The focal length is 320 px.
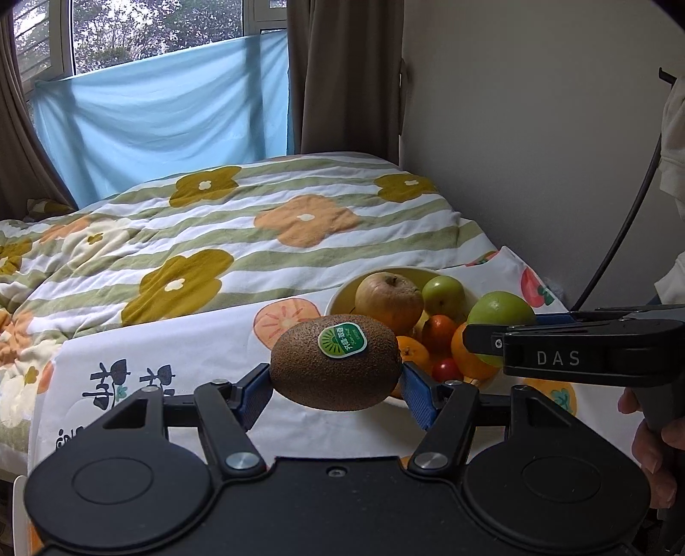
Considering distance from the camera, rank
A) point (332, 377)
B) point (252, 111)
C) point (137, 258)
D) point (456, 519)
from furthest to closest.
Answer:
point (252, 111) > point (137, 258) > point (332, 377) > point (456, 519)

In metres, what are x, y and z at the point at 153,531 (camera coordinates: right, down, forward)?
(-0.031, 0.039, 0.036)

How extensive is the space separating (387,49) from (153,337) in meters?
1.476

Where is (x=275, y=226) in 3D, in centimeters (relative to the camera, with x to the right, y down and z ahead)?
(-17.3, -19.8, 86.8)

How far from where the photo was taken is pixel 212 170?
1.129 meters

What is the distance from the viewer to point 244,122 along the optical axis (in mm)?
1347

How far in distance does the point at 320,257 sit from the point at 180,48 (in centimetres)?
124.7

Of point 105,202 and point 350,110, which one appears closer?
point 105,202

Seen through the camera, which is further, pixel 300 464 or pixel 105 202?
pixel 105 202

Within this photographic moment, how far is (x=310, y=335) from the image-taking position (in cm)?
13.8

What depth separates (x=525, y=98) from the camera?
0.699 meters

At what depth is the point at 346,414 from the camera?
29.4 cm

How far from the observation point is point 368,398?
5.21 inches

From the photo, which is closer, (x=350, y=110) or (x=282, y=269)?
(x=282, y=269)

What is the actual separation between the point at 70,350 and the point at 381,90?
4.990 feet

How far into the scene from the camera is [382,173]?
1167 mm

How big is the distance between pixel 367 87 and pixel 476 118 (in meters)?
0.593

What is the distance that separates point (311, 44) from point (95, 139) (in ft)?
3.604

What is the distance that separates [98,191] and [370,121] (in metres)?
1.432

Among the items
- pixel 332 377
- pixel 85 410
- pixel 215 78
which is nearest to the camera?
pixel 332 377

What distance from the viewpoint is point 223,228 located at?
33.87 inches

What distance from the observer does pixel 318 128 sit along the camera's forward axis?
133.3 cm

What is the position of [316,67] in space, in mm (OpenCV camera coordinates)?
(-87, -985, 1111)
